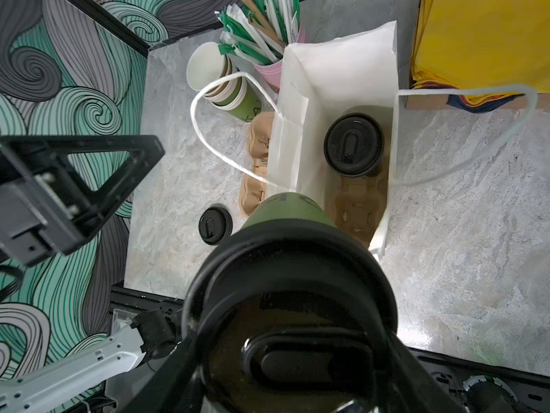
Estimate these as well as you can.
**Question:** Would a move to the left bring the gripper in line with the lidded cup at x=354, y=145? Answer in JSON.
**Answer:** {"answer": false}

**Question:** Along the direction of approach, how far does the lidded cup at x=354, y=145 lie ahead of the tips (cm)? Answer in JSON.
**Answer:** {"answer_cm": 27.6}

